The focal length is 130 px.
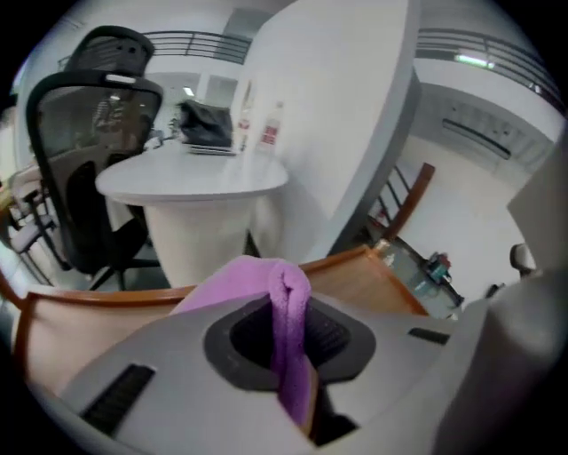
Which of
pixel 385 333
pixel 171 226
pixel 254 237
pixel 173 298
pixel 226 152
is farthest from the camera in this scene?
pixel 254 237

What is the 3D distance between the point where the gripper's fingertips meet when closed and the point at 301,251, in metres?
0.463

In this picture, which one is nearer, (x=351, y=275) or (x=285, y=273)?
(x=285, y=273)

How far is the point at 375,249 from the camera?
27.1cm

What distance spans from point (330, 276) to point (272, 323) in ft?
0.492

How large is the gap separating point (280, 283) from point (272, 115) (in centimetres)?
51.6

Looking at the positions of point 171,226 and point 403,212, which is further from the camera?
point 403,212

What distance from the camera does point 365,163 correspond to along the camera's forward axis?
0.336 meters

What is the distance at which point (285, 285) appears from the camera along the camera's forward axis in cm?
8.8

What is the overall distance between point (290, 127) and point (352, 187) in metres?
0.483

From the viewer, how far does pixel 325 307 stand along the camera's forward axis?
0.073 metres

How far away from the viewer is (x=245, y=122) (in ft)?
1.571

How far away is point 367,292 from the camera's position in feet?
0.640

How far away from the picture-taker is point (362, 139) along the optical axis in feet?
1.017

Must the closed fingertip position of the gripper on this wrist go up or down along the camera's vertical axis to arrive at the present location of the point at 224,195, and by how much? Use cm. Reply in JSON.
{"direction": "up", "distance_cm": 9.3}

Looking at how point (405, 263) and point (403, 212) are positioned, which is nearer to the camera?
point (403, 212)

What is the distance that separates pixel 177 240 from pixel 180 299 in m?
0.175

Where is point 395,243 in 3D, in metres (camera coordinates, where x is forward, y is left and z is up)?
(2.191, -2.221, -0.356)

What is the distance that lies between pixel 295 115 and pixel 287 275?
2.461ft

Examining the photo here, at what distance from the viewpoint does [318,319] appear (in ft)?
0.233

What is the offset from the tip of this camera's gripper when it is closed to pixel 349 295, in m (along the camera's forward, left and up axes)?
(0.074, -0.095, -0.057)

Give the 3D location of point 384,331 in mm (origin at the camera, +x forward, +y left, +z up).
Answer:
(40, -43, -45)

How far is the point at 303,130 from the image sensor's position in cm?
51.8

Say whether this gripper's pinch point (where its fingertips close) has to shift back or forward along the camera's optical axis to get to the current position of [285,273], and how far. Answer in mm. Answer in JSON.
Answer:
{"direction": "back", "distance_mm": 21}

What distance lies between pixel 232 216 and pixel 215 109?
775 millimetres

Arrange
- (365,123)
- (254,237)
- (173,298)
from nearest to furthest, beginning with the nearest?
(173,298)
(365,123)
(254,237)

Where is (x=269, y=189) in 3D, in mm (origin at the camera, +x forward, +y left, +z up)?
(225, 25, 61)
